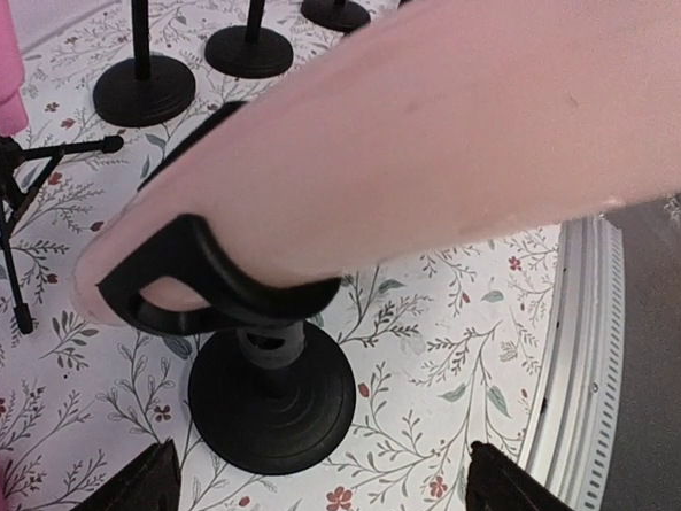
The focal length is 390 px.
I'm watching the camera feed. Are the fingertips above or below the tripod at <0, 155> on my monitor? below
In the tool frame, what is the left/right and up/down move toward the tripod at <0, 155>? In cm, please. left: 22.6cm, up: 7.2cm
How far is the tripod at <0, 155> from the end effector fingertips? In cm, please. 28.5cm
